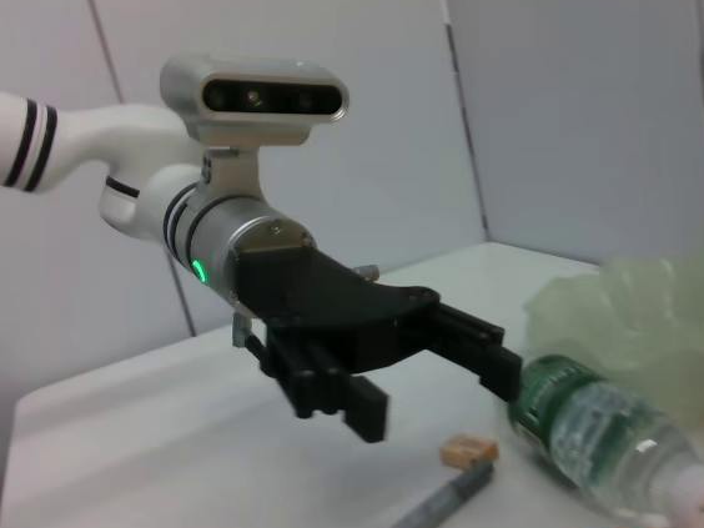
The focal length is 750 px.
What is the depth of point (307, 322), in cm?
32.3
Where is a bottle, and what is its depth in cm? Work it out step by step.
Location: (612, 431)
Opposite edges: (594, 501), (654, 408)
Size in pixels = sqrt((654 - 594)^2 + (501 - 408)^2) = 111 px
Actual size: about 5.9 cm
Distance = focal length * actual size / size in pixels = 750 * 5.9 / 111 = 39.9 cm
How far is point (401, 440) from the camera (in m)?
0.537
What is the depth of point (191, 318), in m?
0.911
